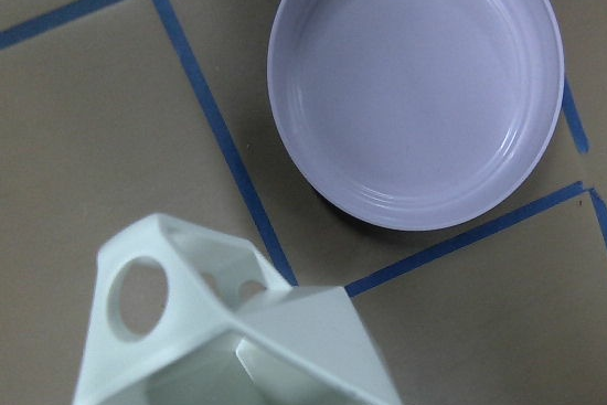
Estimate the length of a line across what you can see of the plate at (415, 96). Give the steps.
Actual size ≈ 19.4 cm
Edge pixels: (272, 108), (558, 108)
Apparent size = 558 − 272 = 286 px
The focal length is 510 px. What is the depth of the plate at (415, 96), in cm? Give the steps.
Depth = focal length × actual size ÷ apparent size = 510 × 19.4 ÷ 286 = 34.6 cm
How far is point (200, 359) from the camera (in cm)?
20.6
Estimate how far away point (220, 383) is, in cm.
21.4
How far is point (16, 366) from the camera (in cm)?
34.6
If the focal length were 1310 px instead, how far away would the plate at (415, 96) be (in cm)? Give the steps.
Depth = focal length × actual size ÷ apparent size = 1310 × 19.4 ÷ 286 = 88.9 cm
